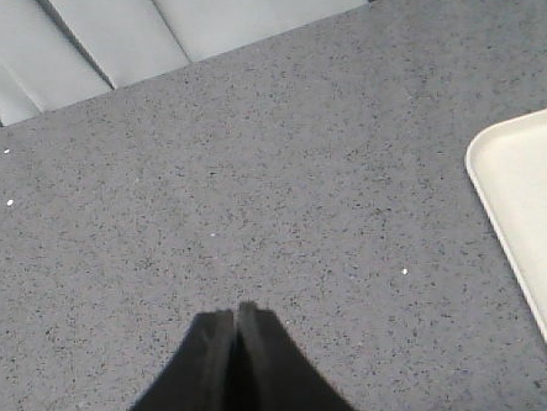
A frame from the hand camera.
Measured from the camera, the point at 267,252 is 48.0 cm away.
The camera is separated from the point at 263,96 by 58.2 cm.
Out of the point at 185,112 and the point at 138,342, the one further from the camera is the point at 185,112.
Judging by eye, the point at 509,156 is 46.6 cm from the camera.
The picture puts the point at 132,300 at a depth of 48.8 cm.
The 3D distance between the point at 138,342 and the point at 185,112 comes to 24.1 cm.
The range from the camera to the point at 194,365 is 9.4 cm.
